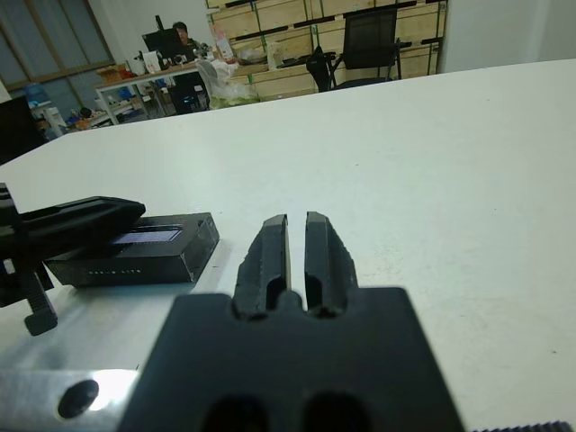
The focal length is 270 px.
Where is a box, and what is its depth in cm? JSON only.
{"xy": [136, 253], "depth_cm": 18.4}
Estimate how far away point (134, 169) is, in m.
0.417
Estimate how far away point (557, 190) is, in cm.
20.2
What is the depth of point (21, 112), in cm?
161.5
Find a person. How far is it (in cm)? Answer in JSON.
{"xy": [181, 31], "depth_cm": 306.5}
